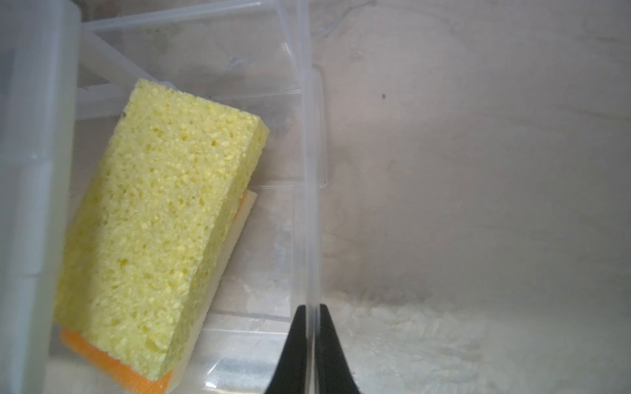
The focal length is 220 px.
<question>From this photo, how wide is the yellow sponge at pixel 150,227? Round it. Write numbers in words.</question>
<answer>Eight centimetres</answer>
